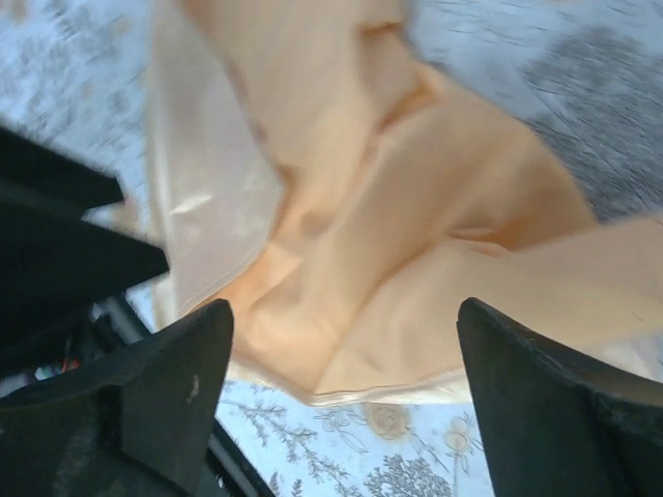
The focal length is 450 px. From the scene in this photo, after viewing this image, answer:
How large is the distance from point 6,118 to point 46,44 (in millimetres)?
93

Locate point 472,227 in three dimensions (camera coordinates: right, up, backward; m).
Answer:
(0.070, 0.011, -0.220)

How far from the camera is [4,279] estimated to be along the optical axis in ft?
0.437

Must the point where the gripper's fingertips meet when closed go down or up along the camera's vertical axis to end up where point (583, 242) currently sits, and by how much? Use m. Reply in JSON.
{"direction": "up", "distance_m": 0.022}

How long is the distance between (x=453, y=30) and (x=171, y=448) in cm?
22.1

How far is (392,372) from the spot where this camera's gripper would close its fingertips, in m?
0.089

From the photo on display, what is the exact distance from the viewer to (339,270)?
0.788 feet

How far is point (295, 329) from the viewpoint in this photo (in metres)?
0.289

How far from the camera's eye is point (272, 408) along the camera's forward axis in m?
0.309

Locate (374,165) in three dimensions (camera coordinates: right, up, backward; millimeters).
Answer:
(21, 40, -213)

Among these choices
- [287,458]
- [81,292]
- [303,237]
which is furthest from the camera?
[287,458]

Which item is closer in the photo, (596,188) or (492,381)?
(492,381)

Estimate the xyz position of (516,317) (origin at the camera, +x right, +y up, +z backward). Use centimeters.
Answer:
(7.5, -2.8, -17.8)

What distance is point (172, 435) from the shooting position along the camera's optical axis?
0.331 feet

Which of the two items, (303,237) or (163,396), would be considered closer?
(163,396)

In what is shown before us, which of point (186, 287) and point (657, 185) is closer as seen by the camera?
point (657, 185)

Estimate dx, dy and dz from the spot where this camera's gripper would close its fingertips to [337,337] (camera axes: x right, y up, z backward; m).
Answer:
(-0.001, -0.033, -0.121)

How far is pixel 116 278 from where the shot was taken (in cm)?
15.2

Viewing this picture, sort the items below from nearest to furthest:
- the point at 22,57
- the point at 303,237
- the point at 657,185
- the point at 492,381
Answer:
the point at 492,381 < the point at 657,185 < the point at 303,237 < the point at 22,57

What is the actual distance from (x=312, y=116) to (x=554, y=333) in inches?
5.91

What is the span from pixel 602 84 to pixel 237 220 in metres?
0.217

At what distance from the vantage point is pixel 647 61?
186mm

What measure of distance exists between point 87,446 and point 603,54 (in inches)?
9.17

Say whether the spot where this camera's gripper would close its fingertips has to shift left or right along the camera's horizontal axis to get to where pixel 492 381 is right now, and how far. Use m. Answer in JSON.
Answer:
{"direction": "right", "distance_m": 0.038}

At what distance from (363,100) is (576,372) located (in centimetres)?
15.7

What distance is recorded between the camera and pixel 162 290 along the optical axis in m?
0.350

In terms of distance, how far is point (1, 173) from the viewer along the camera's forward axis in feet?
0.636
